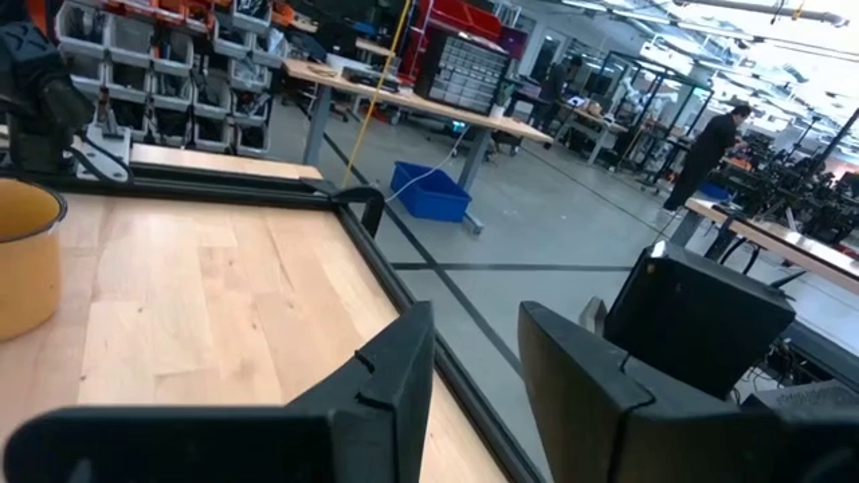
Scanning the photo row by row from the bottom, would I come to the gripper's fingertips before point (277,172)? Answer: Yes.
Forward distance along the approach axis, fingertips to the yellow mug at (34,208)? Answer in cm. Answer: The yellow mug at (34,208): 24.5 cm.
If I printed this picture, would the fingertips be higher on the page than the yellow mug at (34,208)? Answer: No.
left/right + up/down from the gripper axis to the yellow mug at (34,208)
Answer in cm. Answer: Move the gripper 33.8 cm to the left and 4.1 cm down.
